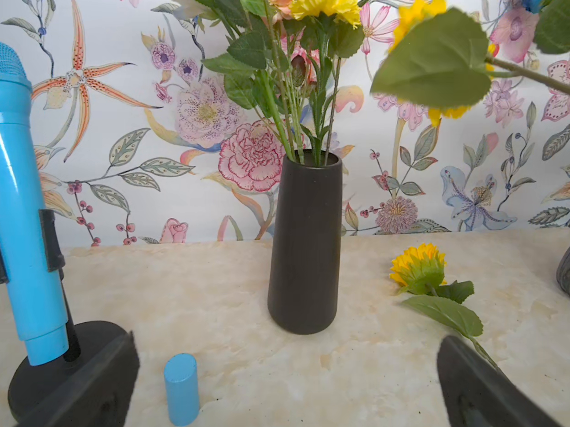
The range from the camera to the small blue cylinder is 28.0 cm.
To line up with the small blue cylinder, the gripper must shift left.
